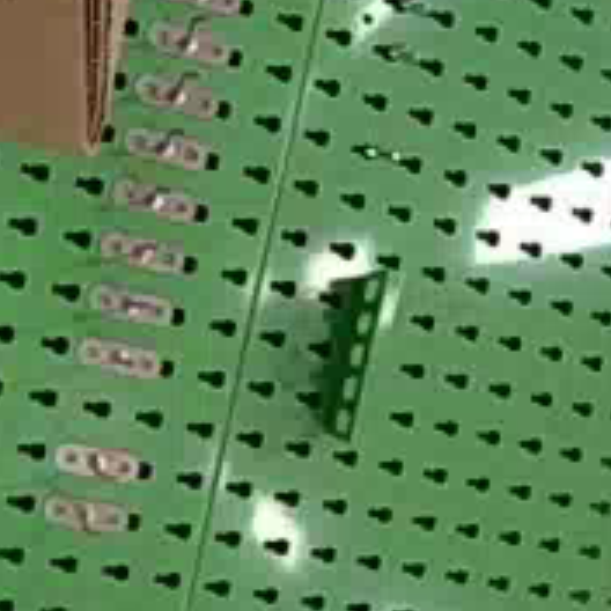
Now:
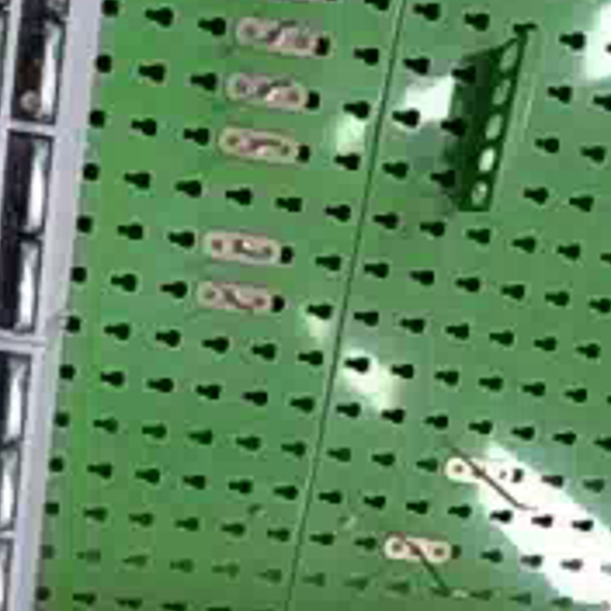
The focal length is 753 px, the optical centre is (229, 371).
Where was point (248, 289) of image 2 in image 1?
[102, 506]
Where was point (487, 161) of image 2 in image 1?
[350, 389]
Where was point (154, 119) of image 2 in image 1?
[11, 327]
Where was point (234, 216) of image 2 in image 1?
[90, 429]
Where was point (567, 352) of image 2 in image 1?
[436, 577]
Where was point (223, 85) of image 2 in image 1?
[86, 296]
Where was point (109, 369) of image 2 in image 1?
out of view
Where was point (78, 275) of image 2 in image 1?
out of view
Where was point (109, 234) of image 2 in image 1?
out of view
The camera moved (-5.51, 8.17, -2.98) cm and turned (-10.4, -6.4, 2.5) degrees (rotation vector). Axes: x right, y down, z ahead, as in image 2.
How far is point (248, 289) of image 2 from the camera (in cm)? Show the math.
Same point in image 1: (102, 506)
Lens distortion: small
With the camera's turn undone = (102, 506) rotated by (10.4, 6.4, -2.5) degrees = (192, 370)
Shift in y = 370 - 289 = 81 px
Pixels from centre = 370 - 371 = -1 px
Depth = (focal length × move down - pixels from centre × move ahead) / shift = (753 × 8.17 - (-1) × (-2.98)) / 81 = (6152.01 - 2.98) / 81 = 6149.03 / 81 = 75.9 cm
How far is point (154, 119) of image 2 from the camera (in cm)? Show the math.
Same point in image 1: (11, 327)
Lens distortion: small
With the camera's turn undone = (11, 327) rotated by (10.4, 6.4, -2.5) degrees = (91, 198)
Shift in y = 198 - 119 = 79 px
Pixels from centre = 198 - 371 = -173 px
Depth = (focal length × move down - pixels from centre × move ahead) / shift = (753 × 8.17 - (-173) × (-2.98)) / 79 = (6152.01 - 515.54) / 79 = 5636.47 / 79 = 71.3 cm
